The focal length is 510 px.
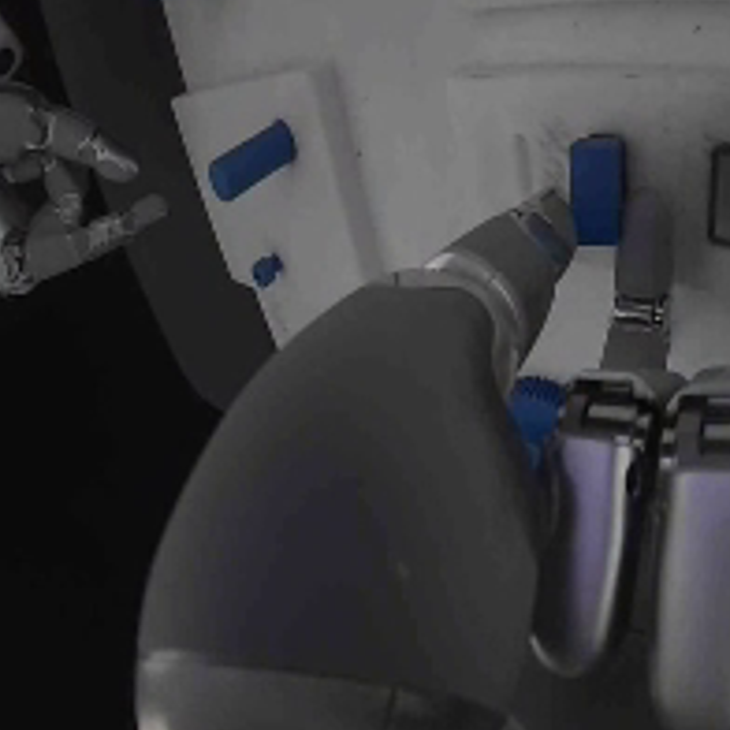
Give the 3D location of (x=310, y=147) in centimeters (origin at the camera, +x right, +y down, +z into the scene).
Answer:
(-2.5, -7.3, 20.8)

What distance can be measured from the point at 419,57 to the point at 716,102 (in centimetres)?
10.2

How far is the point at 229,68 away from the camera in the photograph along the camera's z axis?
24.9cm

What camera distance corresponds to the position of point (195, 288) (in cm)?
46.4

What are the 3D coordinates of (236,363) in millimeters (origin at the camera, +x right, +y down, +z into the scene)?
(-121, -1, 476)

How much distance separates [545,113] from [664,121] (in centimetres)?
3.5

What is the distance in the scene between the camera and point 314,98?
193 millimetres

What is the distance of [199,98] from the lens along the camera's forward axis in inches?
10.28

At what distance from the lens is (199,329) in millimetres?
512

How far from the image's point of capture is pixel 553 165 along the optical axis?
13.6cm

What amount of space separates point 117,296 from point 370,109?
0.534 meters

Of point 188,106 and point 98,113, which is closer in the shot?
point 188,106

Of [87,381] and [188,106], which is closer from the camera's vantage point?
[188,106]

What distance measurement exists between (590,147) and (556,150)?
2.1 cm

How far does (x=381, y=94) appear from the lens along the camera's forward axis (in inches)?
7.18

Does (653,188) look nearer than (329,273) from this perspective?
Yes

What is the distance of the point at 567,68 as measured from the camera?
0.393 ft
